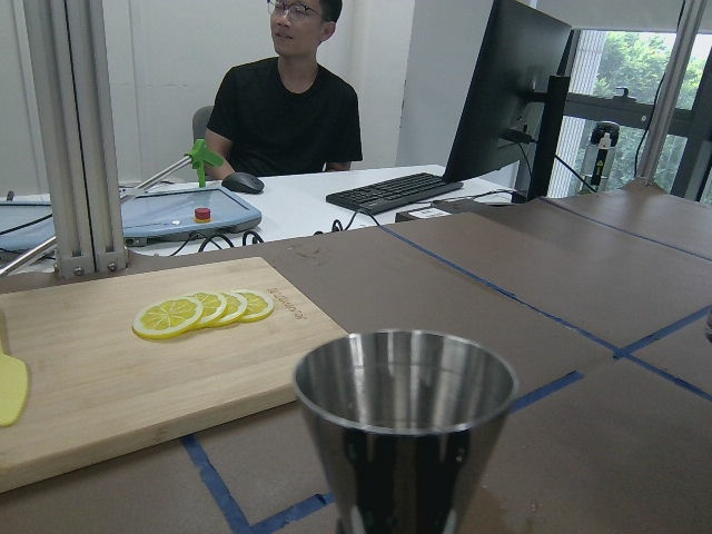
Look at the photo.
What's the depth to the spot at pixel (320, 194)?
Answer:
Close to 52.0 inches.
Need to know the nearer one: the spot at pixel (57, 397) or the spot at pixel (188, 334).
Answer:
The spot at pixel (57, 397) sits closer.
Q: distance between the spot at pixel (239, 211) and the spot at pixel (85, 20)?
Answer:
My estimate is 22.6 inches.
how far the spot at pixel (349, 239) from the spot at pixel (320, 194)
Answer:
Straight line: 24.1 inches.
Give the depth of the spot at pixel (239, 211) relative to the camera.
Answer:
Maybe 40.5 inches.
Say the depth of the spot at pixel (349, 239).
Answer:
It's 28.9 inches away.
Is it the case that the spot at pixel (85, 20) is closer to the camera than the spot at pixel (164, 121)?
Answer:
Yes
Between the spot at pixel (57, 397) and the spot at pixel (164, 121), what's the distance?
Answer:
~90.3 inches
